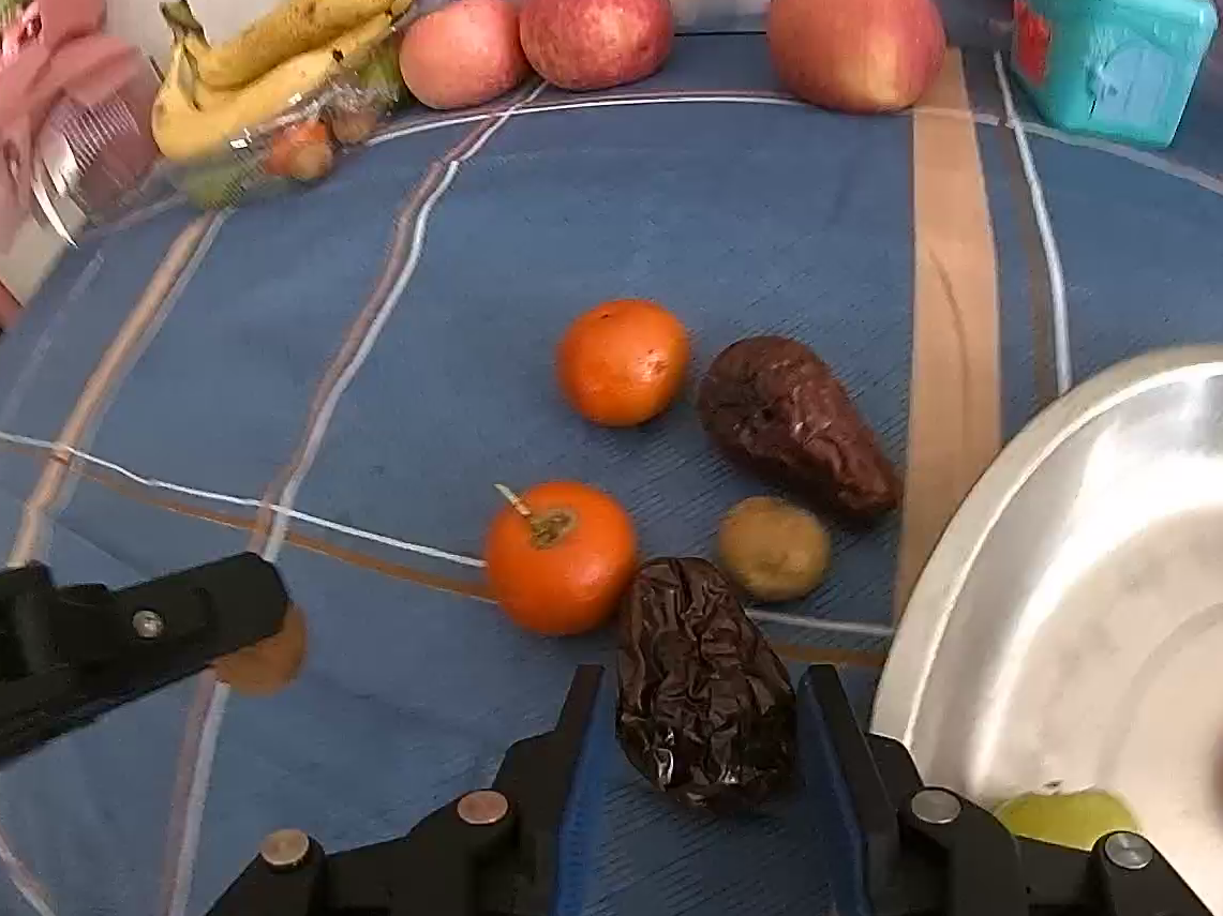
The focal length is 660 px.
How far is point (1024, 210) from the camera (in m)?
0.19
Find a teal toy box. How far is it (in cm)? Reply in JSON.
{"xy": [1110, 48], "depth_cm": 17.4}
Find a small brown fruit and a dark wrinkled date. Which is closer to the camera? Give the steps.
Small brown fruit: pixel (773, 549), depth ≈ 14.3 cm
Dark wrinkled date: pixel (705, 715), depth ≈ 12.0 cm
Compare the depths: 12.0 < 14.3
Closer: dark wrinkled date
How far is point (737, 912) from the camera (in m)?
0.12
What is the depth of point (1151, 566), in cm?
14.1
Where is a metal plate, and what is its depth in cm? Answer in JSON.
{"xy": [1186, 530], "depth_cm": 14.1}
